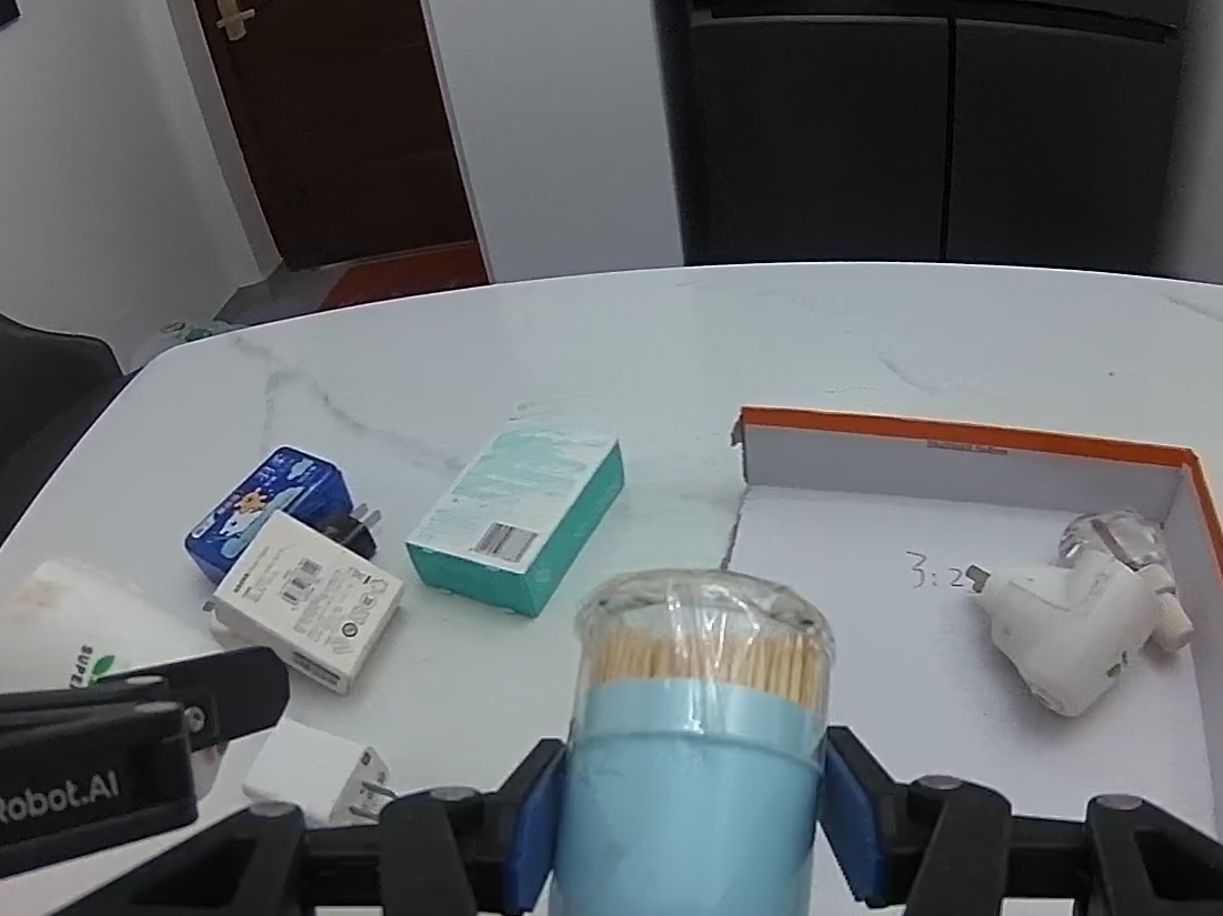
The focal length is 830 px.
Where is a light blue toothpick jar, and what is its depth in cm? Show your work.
Location: (690, 752)
Endpoints: (567, 766), (818, 790)
Size in pixels = sqrt((818 - 567)^2 + (790 - 766)^2) = 252 px
Real size: about 3.8 cm
Distance = focal length * real size / size in pixels = 830 * 3.8 / 252 = 12.5 cm
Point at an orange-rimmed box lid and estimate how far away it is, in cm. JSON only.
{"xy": [1216, 556], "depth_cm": 31.2}
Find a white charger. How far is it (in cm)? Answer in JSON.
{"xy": [318, 768], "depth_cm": 30.7}
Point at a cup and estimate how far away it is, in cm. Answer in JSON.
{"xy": [84, 630], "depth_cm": 14.5}
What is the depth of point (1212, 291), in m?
0.543
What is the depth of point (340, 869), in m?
0.086
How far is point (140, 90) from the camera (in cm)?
162.9
